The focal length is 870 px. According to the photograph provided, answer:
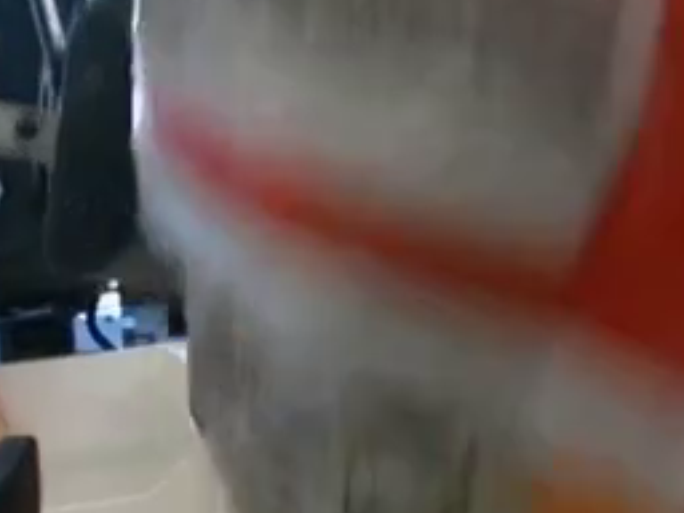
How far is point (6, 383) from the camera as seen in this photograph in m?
0.506

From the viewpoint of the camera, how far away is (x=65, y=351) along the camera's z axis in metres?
0.566

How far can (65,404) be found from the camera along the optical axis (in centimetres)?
52.1

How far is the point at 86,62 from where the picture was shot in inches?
6.86

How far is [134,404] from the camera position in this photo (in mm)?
537

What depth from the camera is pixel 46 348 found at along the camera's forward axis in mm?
563

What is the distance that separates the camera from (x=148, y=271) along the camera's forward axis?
177mm
